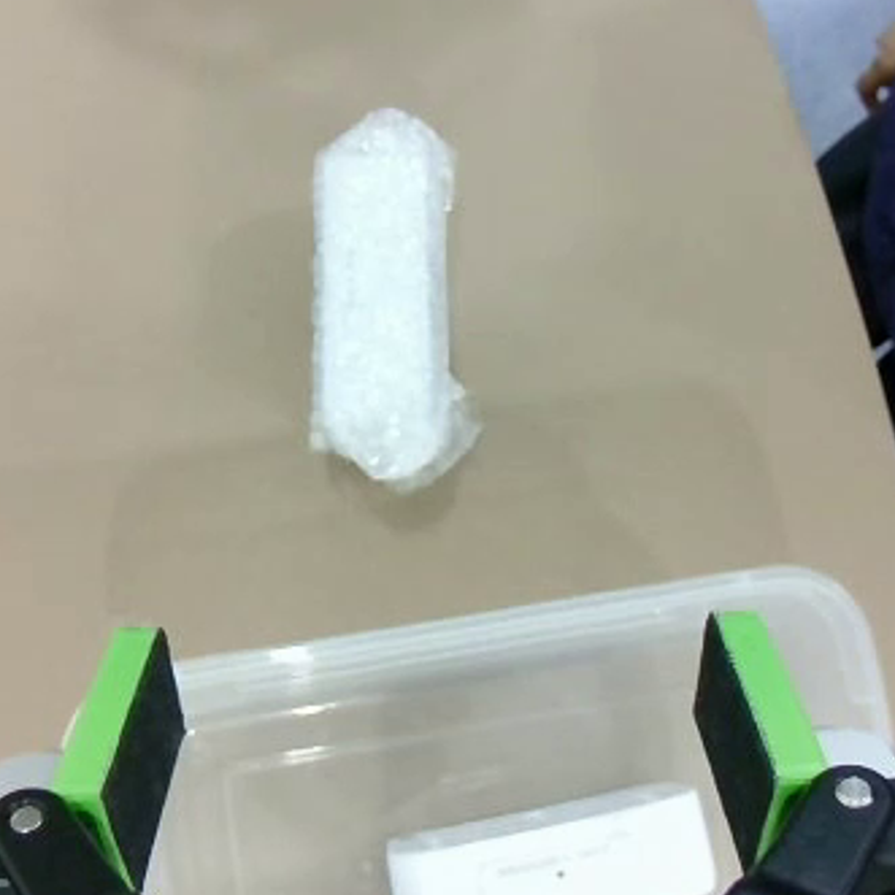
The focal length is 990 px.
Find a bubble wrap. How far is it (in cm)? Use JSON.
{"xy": [388, 398], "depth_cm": 41.4}
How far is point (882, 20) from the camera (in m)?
1.730
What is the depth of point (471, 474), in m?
0.489
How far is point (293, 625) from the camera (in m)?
0.462
